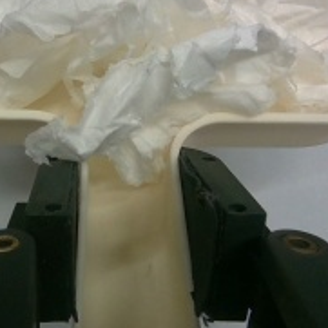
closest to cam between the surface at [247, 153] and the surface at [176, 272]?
The surface at [176, 272].
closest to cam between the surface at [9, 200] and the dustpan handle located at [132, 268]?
The dustpan handle located at [132, 268].
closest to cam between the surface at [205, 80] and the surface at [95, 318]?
The surface at [95, 318].
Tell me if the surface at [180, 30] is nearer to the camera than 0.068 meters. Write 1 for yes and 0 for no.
0
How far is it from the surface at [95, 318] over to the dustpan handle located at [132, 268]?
0.014 meters.
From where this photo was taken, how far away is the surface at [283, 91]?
0.115 meters.
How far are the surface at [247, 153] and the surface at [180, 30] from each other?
0.123 meters.
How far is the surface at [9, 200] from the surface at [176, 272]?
0.127 meters.
